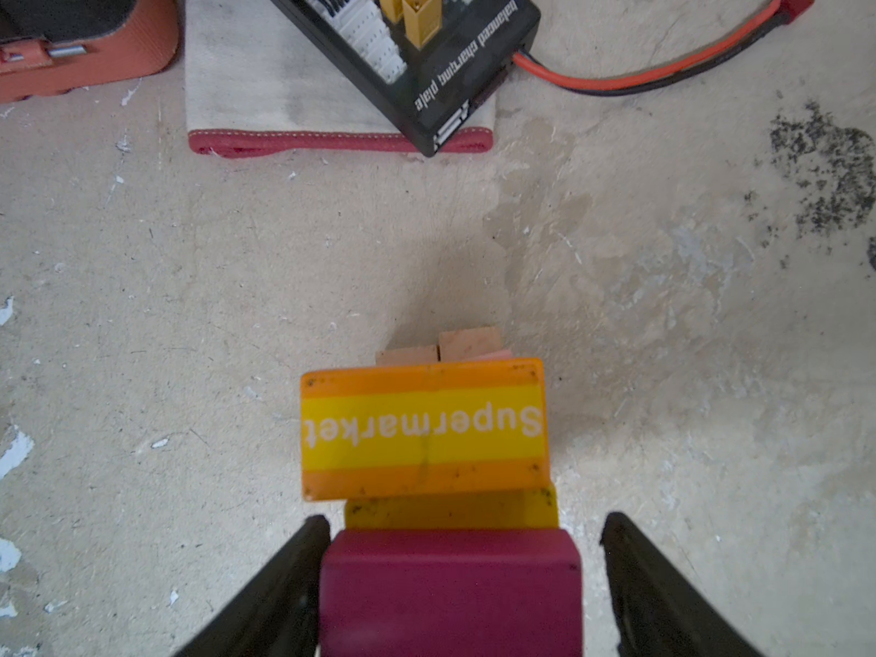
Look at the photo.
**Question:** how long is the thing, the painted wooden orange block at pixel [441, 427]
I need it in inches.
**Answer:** 2.3

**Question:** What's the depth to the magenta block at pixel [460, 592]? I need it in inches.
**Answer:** 2.9

